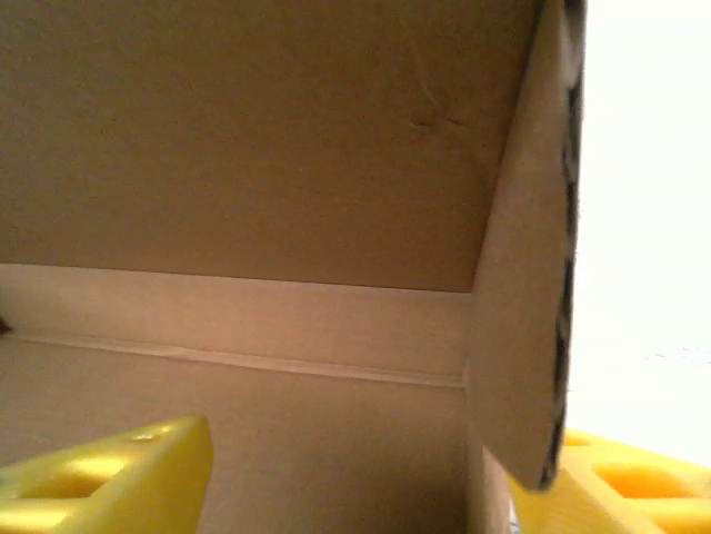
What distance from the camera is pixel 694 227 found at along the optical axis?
0.272 metres

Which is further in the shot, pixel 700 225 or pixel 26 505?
pixel 700 225

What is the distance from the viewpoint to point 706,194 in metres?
0.297

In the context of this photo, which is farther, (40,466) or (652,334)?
(652,334)

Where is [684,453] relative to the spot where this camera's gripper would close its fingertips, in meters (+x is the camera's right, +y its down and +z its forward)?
(0.129, 0.036, 0.077)

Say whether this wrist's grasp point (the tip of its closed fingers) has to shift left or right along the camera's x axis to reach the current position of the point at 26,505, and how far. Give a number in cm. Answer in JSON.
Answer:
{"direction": "left", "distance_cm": 4.5}

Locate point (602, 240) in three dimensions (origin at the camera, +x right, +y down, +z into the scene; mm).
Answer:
(154, -19, 270)

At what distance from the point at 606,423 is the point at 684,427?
30 millimetres

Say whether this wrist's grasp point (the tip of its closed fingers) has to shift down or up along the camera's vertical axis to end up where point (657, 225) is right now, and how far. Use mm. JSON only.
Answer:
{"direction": "up", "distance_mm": 65}

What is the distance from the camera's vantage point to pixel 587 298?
0.236m

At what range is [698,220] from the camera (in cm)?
27.7

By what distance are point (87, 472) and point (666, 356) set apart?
0.762 feet

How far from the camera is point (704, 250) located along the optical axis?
0.837 ft

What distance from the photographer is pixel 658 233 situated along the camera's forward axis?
0.271 metres

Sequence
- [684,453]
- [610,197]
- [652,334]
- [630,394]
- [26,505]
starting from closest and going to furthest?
[26,505], [684,453], [630,394], [652,334], [610,197]

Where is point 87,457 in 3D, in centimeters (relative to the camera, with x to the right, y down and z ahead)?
(-4.4, 3.1, 7.1)

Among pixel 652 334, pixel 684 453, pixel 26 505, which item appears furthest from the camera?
pixel 652 334

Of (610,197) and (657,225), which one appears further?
(610,197)

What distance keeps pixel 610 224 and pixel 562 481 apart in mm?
260

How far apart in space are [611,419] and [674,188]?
0.208 m

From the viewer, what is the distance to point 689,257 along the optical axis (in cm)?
25.2

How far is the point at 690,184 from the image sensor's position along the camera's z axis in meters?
0.308

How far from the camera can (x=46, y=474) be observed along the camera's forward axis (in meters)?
0.067

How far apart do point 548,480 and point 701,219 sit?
288mm

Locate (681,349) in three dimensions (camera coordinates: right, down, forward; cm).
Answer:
(15.5, 3.8, 20.6)

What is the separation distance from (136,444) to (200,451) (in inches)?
0.62

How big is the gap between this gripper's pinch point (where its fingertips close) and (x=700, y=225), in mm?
289
